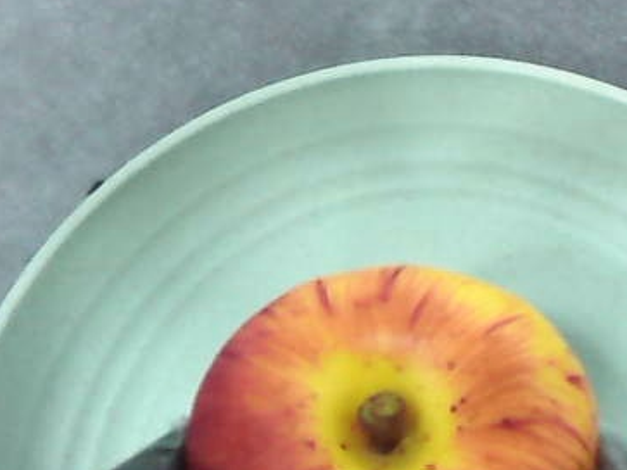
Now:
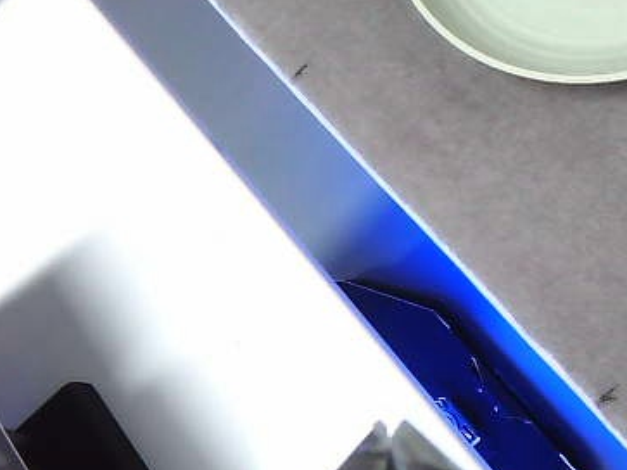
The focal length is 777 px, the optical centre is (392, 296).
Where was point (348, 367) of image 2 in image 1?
out of view
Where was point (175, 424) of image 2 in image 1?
out of view
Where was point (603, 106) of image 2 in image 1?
out of view
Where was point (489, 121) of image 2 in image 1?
out of view
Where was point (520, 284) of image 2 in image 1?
out of view
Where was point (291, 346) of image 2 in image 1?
out of view
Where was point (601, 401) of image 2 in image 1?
out of view
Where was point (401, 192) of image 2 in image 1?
out of view
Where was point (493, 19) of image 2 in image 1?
out of view
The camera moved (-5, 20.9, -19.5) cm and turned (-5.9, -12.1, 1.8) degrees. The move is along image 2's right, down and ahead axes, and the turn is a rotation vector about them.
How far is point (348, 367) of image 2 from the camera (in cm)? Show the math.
Match in image 1: out of view, so can't triangulate
Depth by eye ≈ 35.9 cm
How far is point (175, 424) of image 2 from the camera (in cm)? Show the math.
Match in image 1: out of view, so can't triangulate
Depth by eye ≈ 37.8 cm
